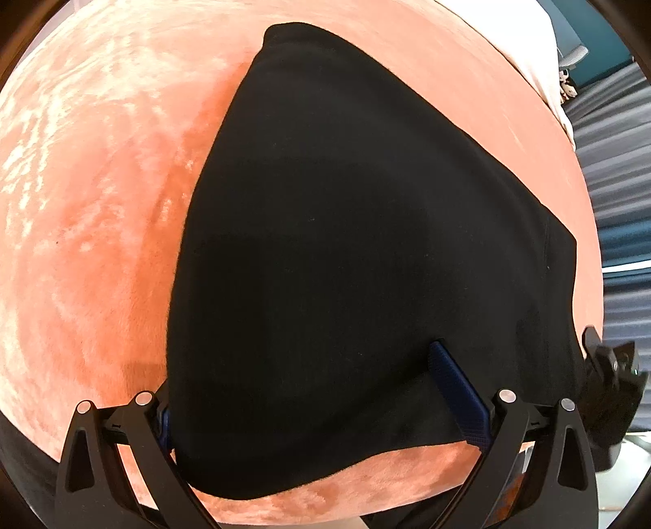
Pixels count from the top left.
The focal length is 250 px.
**Question:** what is distance of the spot at (x=340, y=397) to the camera
**Answer:** 0.101 m

**Question:** How far is the spot at (x=282, y=60) from where the picture was taken?
**Answer:** 0.108 m

**Question:** How far does the spot at (x=306, y=330) lie from the point of view of this shot?
**Answer:** 0.098 m

**Question:** the depth at the spot at (x=420, y=219)?
**Answer:** 0.123 m

**Question:** is the spot at (x=181, y=197) more distant from the lens than the spot at (x=460, y=280)
**Answer:** no

**Question:** From the camera, how far is the spot at (x=298, y=294)?
**Answer:** 0.098 m

